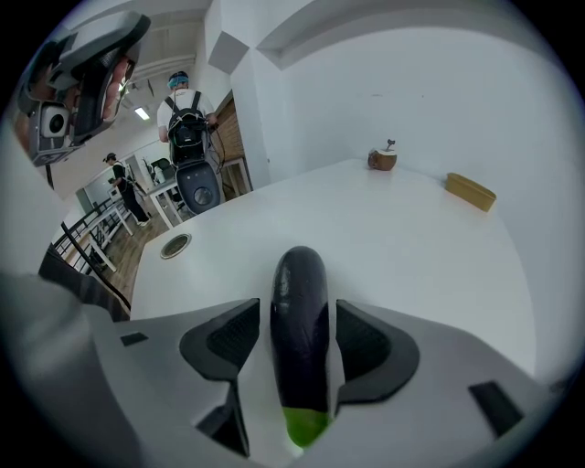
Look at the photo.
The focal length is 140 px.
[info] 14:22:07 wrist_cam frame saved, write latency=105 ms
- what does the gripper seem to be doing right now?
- picking up or placing a toy vegetable
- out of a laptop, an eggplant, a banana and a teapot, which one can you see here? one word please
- eggplant
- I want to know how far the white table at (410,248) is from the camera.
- Roughly 15.8 centimetres.
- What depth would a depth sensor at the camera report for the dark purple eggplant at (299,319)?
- Roughly 9.0 centimetres.
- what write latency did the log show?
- the log showed a write latency of 105 ms.
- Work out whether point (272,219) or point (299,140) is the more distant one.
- Point (299,140).
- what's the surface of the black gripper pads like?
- the black pads look ridged, with rows of fine lines on them.
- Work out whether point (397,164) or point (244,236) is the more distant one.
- Point (397,164).
